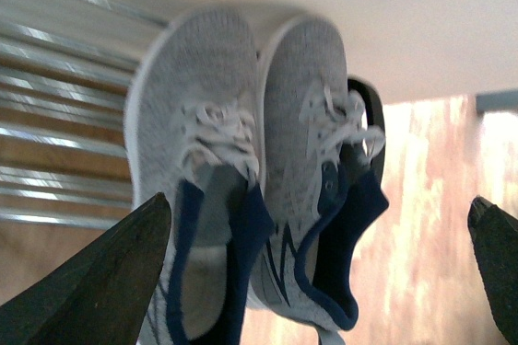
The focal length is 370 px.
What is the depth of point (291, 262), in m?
0.252
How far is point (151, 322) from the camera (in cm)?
20.9
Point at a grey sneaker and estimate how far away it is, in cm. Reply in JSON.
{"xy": [311, 117], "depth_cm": 28.4}
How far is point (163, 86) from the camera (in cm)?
25.2
